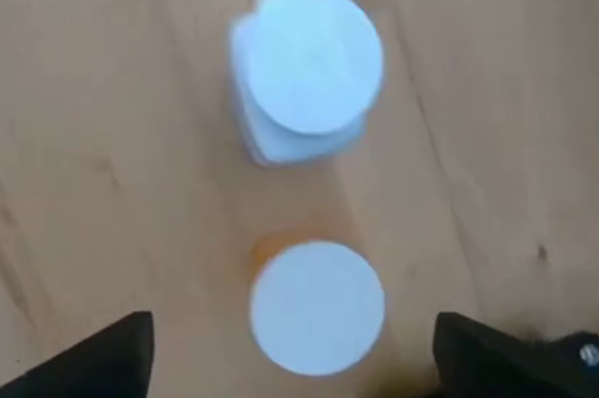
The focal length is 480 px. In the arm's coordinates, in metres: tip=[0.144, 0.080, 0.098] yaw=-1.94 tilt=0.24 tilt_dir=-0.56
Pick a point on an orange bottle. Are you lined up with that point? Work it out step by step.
Orange bottle: pixel (318, 307)
Where the gripper would land: (284, 284)
Error right in the picture ~ 0.010 m
Error up in the picture ~ -0.008 m
Picture right, in the arm's axes = (cos(yaw), sin(yaw)) = (cos(-1.94), sin(-1.94)) = (-0.361, -0.933)
Picture up, in the arm's axes = (-sin(yaw), cos(yaw)) = (0.933, -0.361)
Move = error right * picture right + error up * picture up = 0.010 * (-0.361, -0.933) + (-0.008) * (0.933, -0.361) = (-0.011, -0.006) m
New position = tip + move = (0.144, 0.080) + (-0.011, -0.006) = (0.133, 0.074) m
Distance to move = sqrt((-0.011)**2 + (-0.006)**2) = 0.013 m
Lined up (within 0.02 m)? 0.013 < 0.02, so yes
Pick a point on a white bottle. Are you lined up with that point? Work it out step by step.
White bottle: pixel (306, 71)
Where the gripper would land: (284, 284)
Error right in the picture ~ 0.003 m
Error up in the picture ~ 0.062 m
Picture right, in the arm's axes = (cos(yaw), sin(yaw)) = (cos(-1.94), sin(-1.94)) = (-0.361, -0.933)
Picture up, in the arm's axes = (-sin(yaw), cos(yaw)) = (0.933, -0.361)
Move = error right * picture right + error up * picture up = 0.003 * (-0.361, -0.933) + 0.062 * (0.933, -0.361) = (0.057, -0.025) m
New position = tip + move = (0.144, 0.080) + (0.057, -0.025) = (0.201, 0.055) m
Distance to move = sqrt(0.057**2 + (-0.025)**2) = 0.062 m
Lined up (within 0.02 m)? 0.062 >= 0.02, so no
